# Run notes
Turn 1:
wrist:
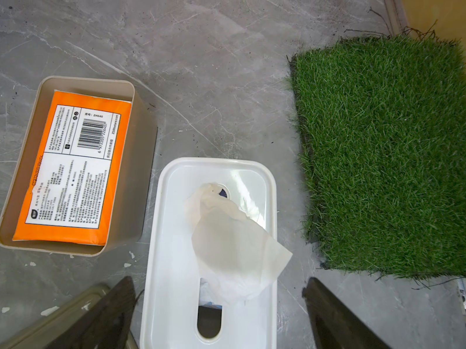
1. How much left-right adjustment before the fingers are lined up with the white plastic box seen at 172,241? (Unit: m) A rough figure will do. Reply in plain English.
Centering the tool tip on the white plastic box seen at 172,241 calls for a sideways translation of 0.05m to the left.
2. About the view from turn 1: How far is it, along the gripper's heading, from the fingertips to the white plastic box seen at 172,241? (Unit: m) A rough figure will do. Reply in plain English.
Looking down the gripper's axis, the fingertips are behind the white plastic box seen at 172,241 by 0.09m.
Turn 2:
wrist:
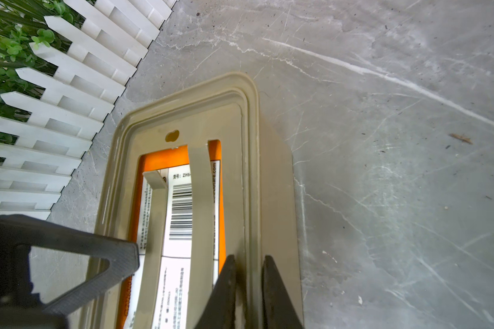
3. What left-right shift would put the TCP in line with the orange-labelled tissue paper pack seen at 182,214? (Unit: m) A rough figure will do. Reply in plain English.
Relative to the jaws, the side-to-side position of the orange-labelled tissue paper pack seen at 182,214 is 0.04m to the left.
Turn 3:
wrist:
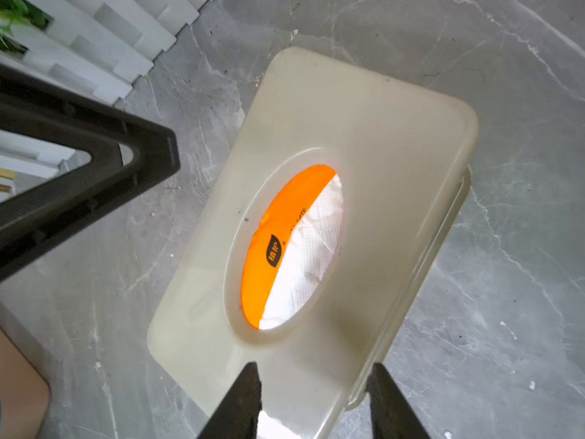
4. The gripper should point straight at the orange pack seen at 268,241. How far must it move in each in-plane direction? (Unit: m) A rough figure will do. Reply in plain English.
The alignment correction needed for the orange pack seen at 268,241 in the end effector's frame is 0.02m to the left and 0.01m up.
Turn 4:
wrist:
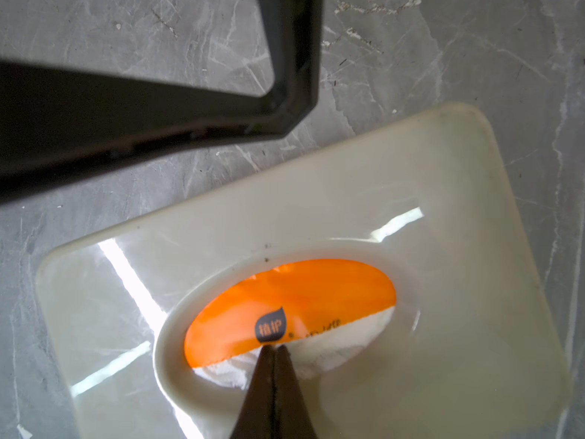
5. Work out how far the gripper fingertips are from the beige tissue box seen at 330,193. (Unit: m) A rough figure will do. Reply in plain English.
Distance from the claw tips to the beige tissue box seen at 330,193 is estimated at 0.06m.
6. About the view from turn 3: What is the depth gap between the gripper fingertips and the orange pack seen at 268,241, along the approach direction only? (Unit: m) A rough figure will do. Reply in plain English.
Looking down the gripper's axis, the fingertips are behind the orange pack seen at 268,241 by 0.07m.
